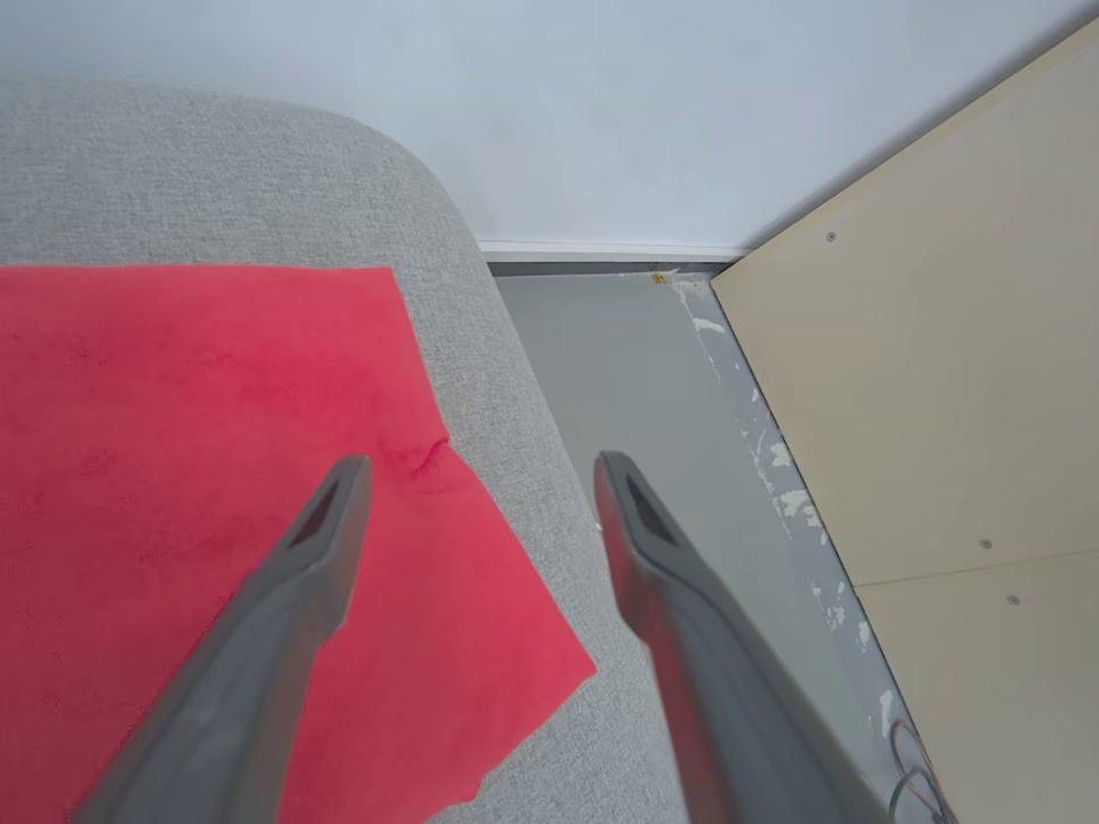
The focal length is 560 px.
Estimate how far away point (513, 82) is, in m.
0.427
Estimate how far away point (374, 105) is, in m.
0.405
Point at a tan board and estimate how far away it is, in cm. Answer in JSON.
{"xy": [982, 316], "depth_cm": 69.3}
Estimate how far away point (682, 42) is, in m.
0.440
